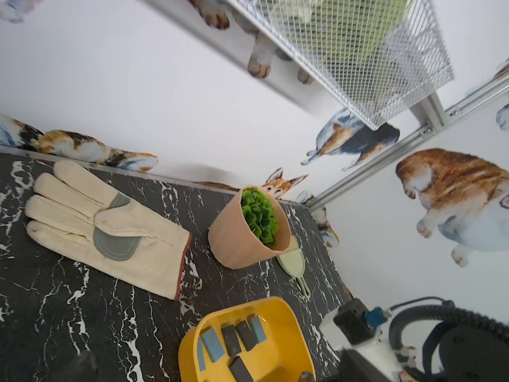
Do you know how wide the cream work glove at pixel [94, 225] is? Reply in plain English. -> That'd be about 0.124 metres.
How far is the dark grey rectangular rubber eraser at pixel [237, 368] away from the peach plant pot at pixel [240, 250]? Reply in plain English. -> My estimate is 0.181 metres.
